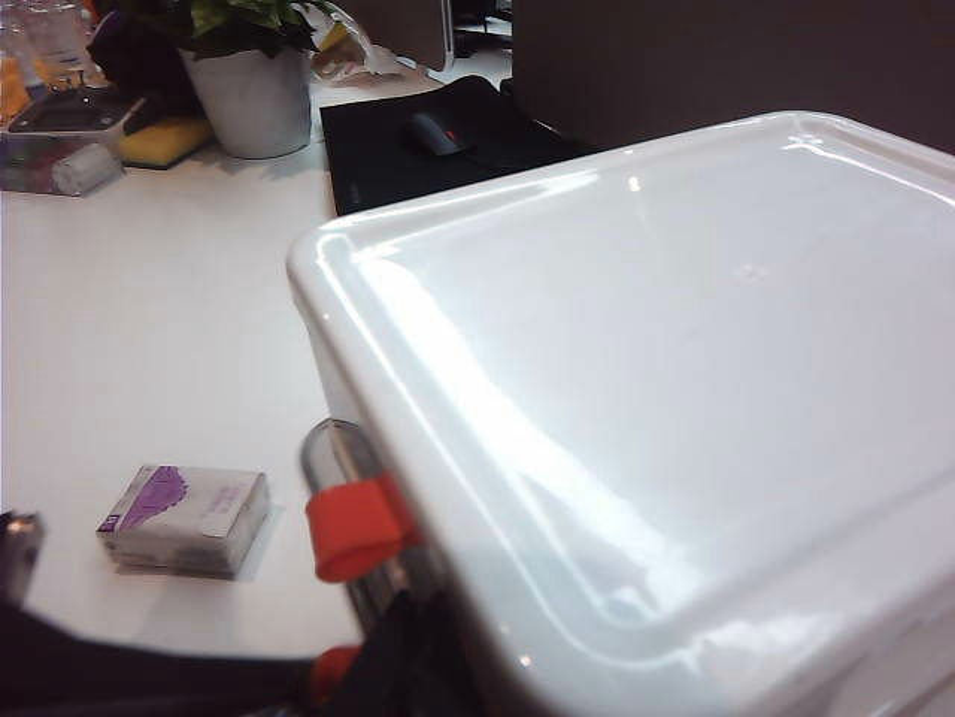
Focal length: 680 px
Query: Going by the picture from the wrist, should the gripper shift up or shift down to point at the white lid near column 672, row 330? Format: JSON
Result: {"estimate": "up"}
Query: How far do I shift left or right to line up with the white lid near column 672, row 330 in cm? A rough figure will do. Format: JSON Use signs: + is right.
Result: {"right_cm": 4}
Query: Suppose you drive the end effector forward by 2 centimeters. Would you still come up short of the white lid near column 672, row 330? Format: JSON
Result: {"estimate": true}
